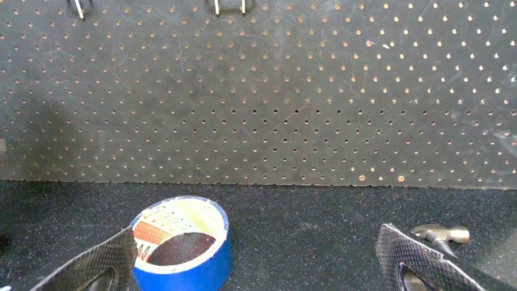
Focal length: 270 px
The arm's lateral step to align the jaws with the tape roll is 8.1 centimetres left.
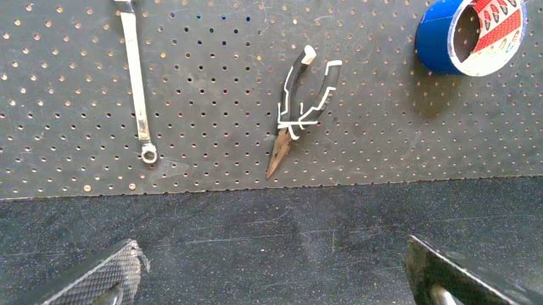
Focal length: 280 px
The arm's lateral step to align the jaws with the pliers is 2.4 centimetres right.
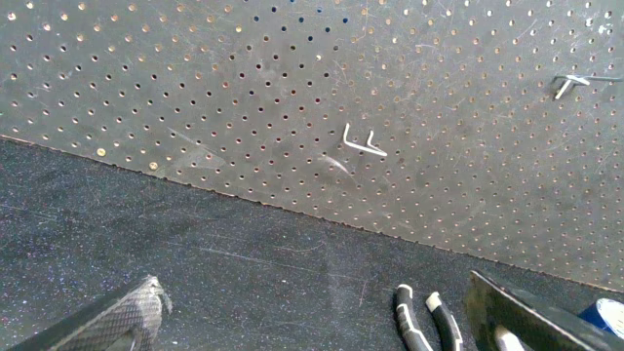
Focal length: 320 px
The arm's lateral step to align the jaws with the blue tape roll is 29.9 centimetres right.
